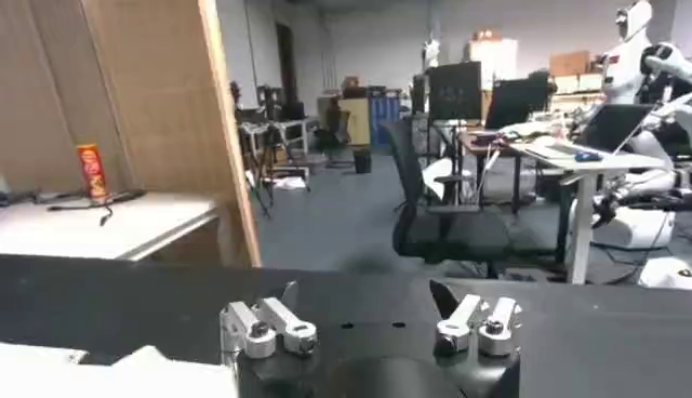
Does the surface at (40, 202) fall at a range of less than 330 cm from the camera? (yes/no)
yes
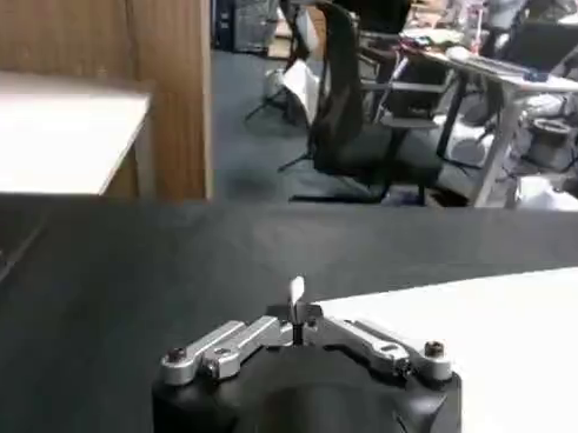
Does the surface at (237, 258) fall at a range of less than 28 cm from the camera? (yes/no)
no
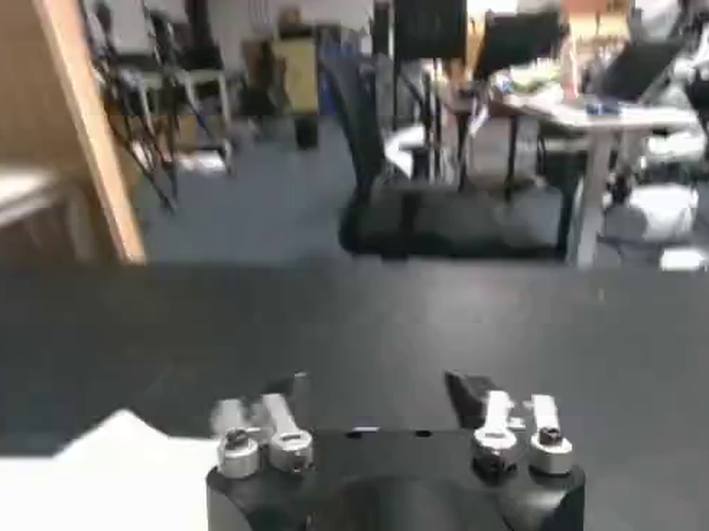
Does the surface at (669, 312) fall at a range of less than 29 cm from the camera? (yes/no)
no
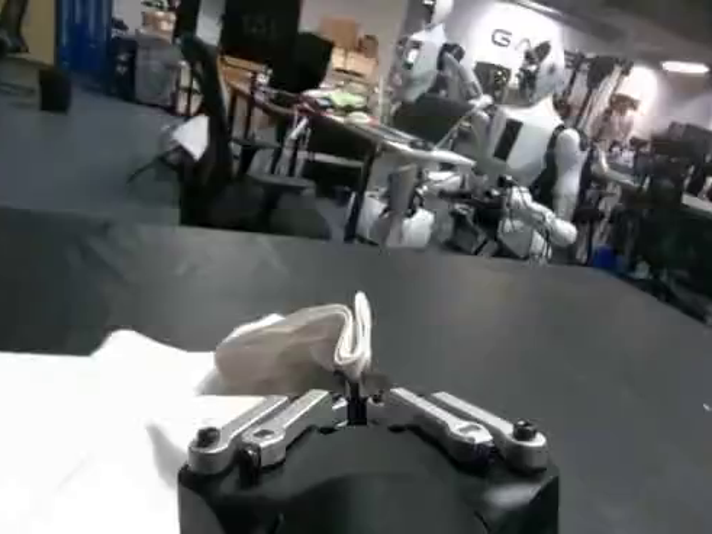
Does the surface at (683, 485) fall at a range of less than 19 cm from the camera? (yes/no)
no
